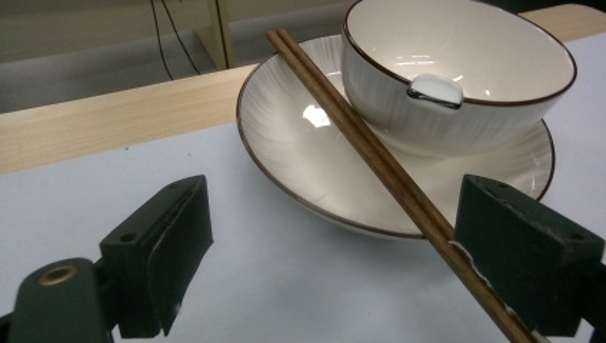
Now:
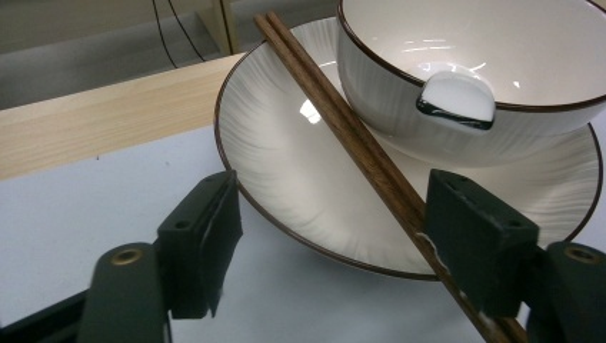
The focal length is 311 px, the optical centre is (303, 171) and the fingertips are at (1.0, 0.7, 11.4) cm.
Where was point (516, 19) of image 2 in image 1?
[486, 40]
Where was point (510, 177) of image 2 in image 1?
[484, 169]
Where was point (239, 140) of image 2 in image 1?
[257, 134]
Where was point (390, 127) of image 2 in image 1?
[385, 122]
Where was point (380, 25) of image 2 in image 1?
[377, 40]
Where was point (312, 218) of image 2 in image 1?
[320, 197]
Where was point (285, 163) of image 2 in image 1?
[294, 154]
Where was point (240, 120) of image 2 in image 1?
[257, 118]
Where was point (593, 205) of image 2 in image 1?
[547, 186]
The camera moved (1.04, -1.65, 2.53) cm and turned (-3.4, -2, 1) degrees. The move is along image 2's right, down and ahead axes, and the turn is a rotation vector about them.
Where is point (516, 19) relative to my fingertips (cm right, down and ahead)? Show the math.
In image 1: (486, 40)
Lens distortion: small
With the camera's turn undone = (486, 40) rotated by (3.4, 2, -1) degrees = (504, 11)
Parallax in x = 504 - 516 = -12 px
Pixels from centre = 504 - 303 = 201 px
Depth = (focal length * move right - pixels from centre * move ahead) / parallax = (311 * 1.04 - 201 * 2.53) / (-12) = (323.44 - 508.53) / (-12) = -185.09 / (-12) = 15.4 cm
Right of the camera ≈ 10.7 cm
Down from the camera ≈ -7.7 cm
From the fingertips = (right, down, depth) - fingertips = (10.7, -7.7, 15.4) - (1.0, 0.7, 11.4) = (9.7, -8.4, 4.0) cm
Would the fingertips close on that exact spot? no
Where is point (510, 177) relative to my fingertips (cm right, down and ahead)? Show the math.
In image 1: (484, 169)
Lens distortion: small
With the camera's turn undone = (484, 169) rotated by (3.4, 2, -1) degrees = (499, 147)
Parallax in y = 147 - 177 = -30 px
Pixels from centre = 147 - 171 = -24 px
Depth = (focal length * move down - pixels from centre * move ahead) / parallax = (311 * (-1.65) - (-24) * 2.53) / (-30) = (-513.15 - (-60.72)) / (-30) = -452.43 / (-30) = 15.1 cm
Right of the camera = (x - centre x) * depth / focal length = (510 - 303) * 15.1 / 311 = 10.1 cm
Down from the camera = (y - centre y) * depth / focal length = (177 - 171) * 15.1 / 311 = 0.3 cm
From the fingertips = (right, down, depth) - fingertips = (10.1, 0.3, 15.1) - (1.0, 0.7, 11.4) = (9.1, -0.4, 3.7) cm
Would the fingertips close on that exact spot? no
